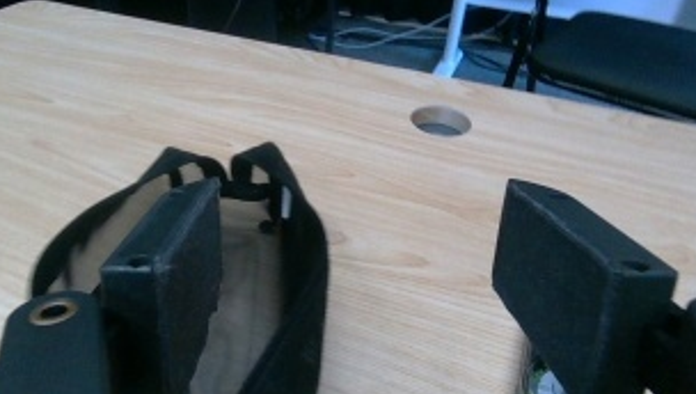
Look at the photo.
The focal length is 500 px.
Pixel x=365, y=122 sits 41.3cm from the camera.
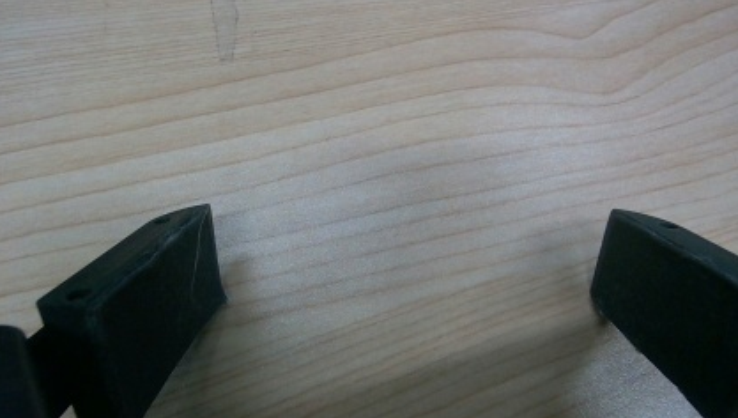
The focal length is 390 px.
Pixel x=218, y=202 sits 11.0cm from the camera.
